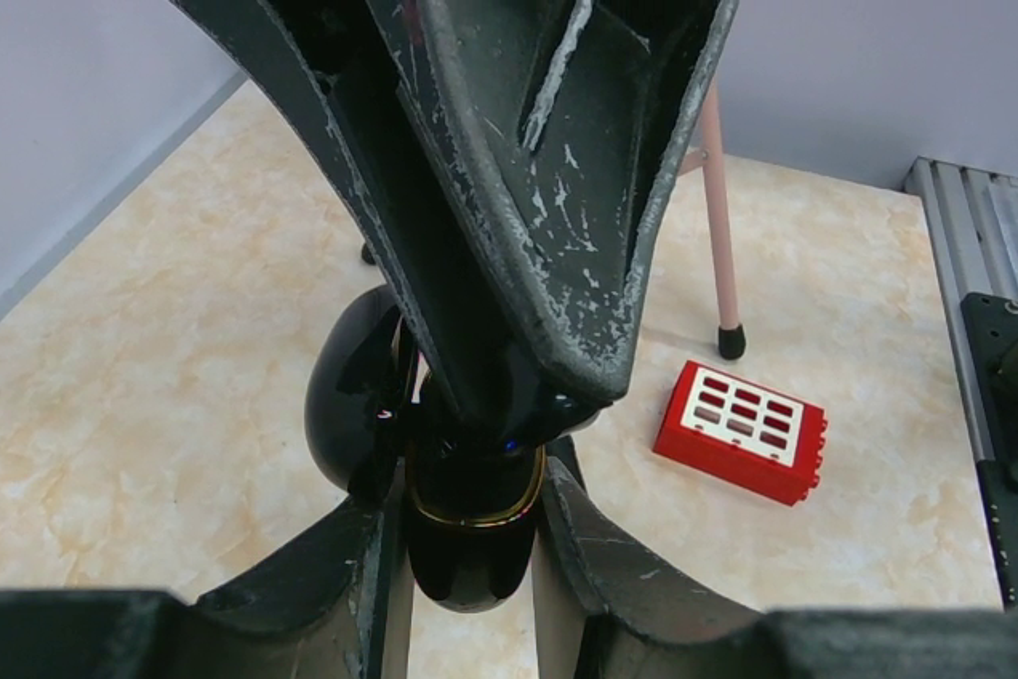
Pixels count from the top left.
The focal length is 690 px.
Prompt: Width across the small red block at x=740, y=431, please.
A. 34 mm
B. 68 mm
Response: B. 68 mm

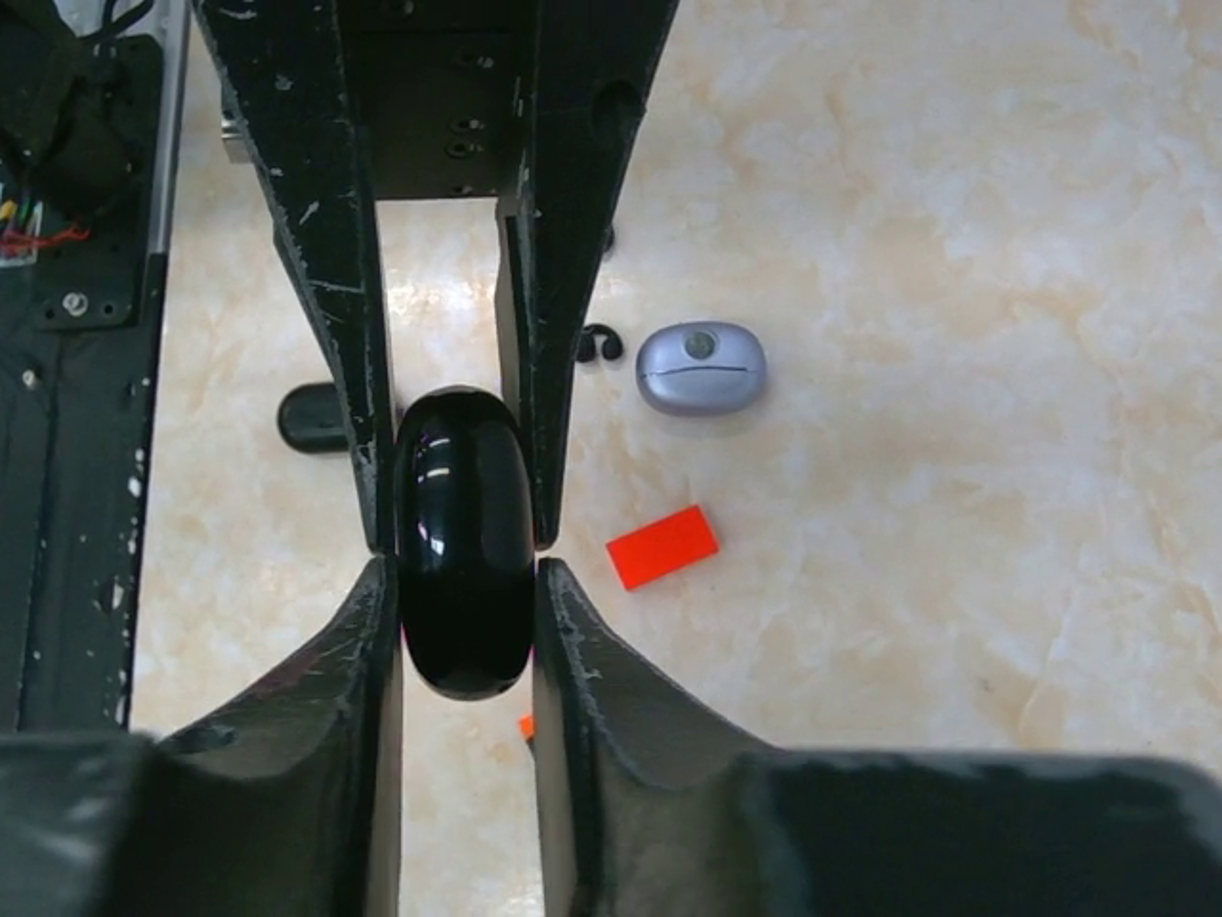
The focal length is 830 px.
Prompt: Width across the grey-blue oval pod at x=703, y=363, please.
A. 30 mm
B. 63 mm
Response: B. 63 mm

